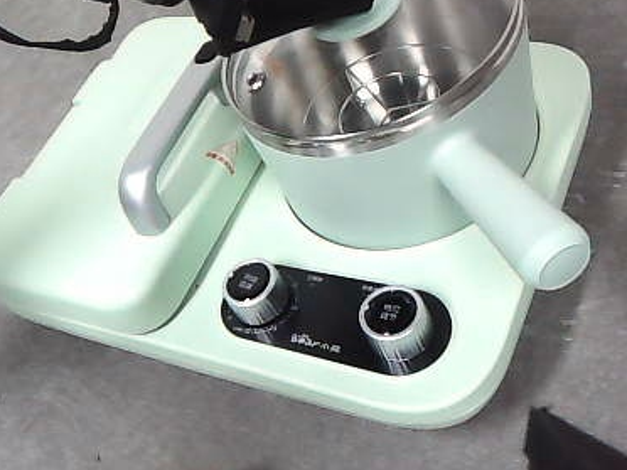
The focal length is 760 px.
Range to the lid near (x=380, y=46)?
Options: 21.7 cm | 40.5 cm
40.5 cm
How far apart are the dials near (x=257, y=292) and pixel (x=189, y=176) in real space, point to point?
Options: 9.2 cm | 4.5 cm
9.2 cm
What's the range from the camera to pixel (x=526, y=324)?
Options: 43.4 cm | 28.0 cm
43.4 cm
